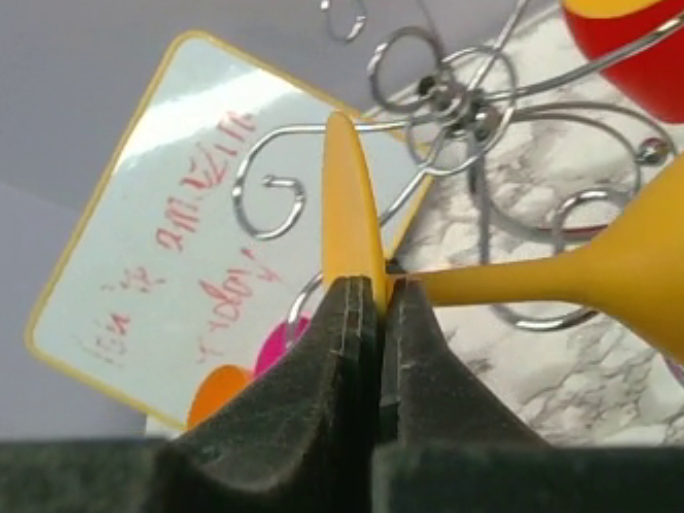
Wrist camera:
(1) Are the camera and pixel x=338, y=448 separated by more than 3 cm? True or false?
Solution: true
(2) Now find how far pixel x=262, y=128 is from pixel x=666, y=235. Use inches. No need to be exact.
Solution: Roughly 25 in.
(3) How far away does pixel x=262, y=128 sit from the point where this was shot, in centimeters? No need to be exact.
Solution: Depth: 78 cm.
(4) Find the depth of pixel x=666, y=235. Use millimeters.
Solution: That's 165 mm.
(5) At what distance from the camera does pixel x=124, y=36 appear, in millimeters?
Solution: It's about 822 mm away.
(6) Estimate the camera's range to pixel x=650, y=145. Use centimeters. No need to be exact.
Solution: Somewhere near 62 cm.
